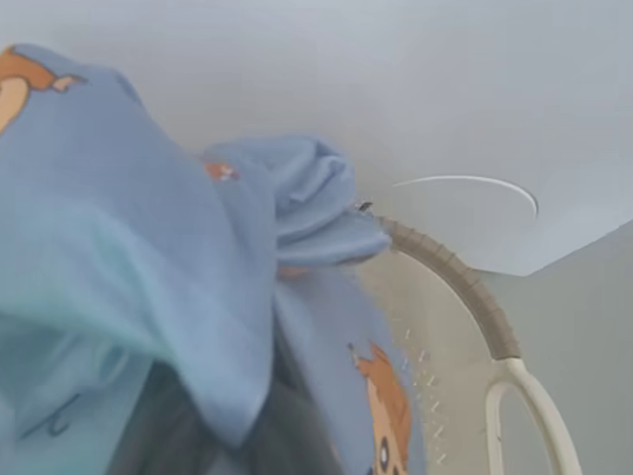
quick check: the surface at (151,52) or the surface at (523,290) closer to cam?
the surface at (151,52)

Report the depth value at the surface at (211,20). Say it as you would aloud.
eight inches

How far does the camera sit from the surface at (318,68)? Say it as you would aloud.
nine inches

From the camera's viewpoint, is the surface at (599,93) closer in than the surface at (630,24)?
no

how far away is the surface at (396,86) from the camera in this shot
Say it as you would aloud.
ten inches

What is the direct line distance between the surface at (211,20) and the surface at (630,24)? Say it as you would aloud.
six inches

